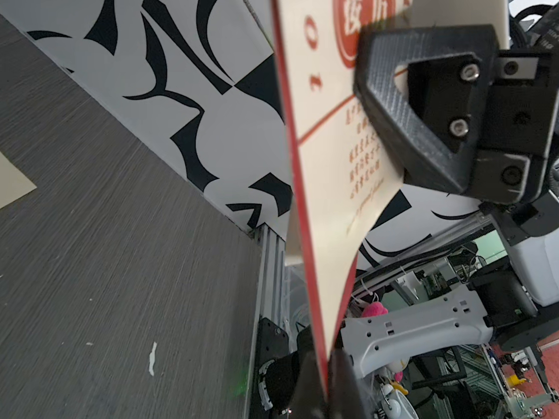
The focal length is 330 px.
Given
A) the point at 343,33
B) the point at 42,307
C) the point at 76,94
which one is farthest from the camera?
the point at 76,94

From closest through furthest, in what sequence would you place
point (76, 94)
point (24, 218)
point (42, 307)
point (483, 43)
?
point (483, 43), point (42, 307), point (24, 218), point (76, 94)

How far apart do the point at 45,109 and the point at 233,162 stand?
0.995 ft

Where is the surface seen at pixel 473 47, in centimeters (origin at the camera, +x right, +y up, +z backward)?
(7.5, 5.9, -11.6)

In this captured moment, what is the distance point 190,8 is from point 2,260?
39.3cm

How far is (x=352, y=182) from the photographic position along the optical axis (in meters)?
0.099

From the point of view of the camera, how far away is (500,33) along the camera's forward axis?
0.136 metres

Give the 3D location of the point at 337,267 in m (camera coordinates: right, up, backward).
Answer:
(0.017, -0.015, -0.094)

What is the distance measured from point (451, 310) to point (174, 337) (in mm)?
361

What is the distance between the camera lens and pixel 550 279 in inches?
13.06

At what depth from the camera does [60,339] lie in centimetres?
35.8

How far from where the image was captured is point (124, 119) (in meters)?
0.635

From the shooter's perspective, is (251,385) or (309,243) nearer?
(309,243)

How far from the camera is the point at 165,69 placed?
57.7cm

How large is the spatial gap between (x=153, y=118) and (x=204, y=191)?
0.171 meters

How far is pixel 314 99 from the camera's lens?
7.3cm

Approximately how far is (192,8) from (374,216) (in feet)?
1.716

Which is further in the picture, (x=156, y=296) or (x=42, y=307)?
(x=156, y=296)

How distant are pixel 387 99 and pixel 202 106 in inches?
22.24

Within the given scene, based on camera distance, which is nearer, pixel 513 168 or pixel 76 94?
pixel 513 168

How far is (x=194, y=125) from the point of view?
25.04 inches

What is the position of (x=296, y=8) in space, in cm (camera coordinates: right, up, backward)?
(0.3, 3.6, -6.1)

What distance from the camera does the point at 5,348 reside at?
32.4cm
